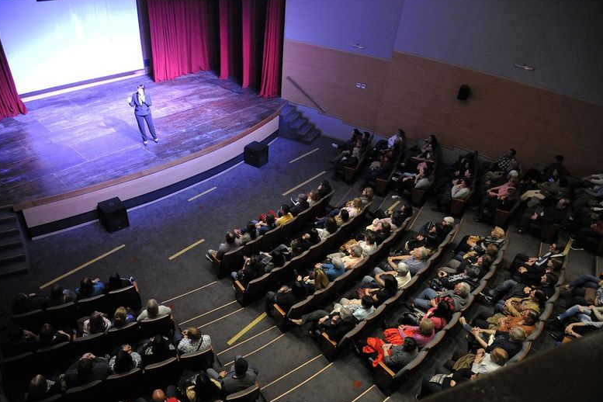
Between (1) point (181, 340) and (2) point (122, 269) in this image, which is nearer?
(1) point (181, 340)

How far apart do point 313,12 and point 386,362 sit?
802 cm

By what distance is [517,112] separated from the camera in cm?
869

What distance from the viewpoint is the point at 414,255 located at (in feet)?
20.5

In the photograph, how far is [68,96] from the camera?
997cm

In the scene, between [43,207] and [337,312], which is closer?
[337,312]

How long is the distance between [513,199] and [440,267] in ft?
6.71

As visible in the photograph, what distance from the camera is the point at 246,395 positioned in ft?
14.2

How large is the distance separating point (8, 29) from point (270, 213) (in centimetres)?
646

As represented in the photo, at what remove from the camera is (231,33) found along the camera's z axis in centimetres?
1167

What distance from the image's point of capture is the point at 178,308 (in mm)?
6087

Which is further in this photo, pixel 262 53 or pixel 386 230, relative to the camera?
pixel 262 53

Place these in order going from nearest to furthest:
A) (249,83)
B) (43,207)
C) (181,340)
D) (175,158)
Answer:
(181,340), (43,207), (175,158), (249,83)

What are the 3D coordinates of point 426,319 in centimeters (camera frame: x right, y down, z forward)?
(142, 134, 496)

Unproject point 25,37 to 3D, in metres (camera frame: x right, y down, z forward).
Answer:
(-5.57, -3.30, 8.80)

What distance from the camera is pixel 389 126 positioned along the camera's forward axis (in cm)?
1031

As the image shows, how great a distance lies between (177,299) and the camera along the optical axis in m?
6.23

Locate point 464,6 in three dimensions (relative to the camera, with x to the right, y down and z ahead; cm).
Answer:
(309, -368, 831)

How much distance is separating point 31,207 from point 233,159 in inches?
156

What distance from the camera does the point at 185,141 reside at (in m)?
8.81

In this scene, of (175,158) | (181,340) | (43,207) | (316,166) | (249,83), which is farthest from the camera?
(249,83)

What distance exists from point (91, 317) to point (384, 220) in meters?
4.39

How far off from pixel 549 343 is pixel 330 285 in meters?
2.77
